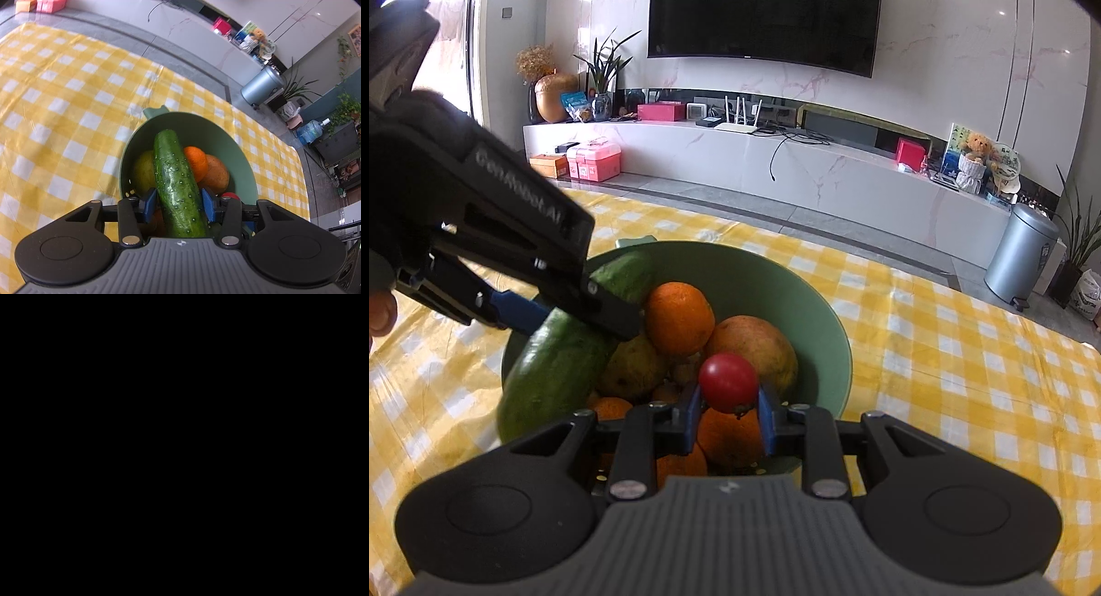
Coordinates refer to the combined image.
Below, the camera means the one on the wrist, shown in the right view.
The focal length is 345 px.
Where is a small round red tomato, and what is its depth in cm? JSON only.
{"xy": [728, 382], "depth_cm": 13.5}
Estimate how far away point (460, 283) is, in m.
0.125
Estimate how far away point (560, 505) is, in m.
0.049
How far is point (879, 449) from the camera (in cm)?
6.7
